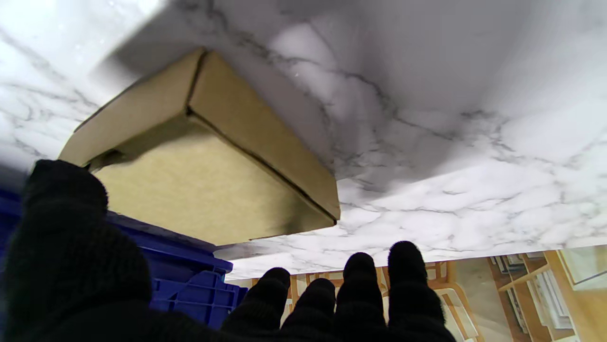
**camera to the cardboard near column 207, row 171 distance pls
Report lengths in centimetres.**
Around 10.4 cm.

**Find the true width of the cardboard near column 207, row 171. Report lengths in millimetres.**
The cardboard near column 207, row 171: about 109 mm.

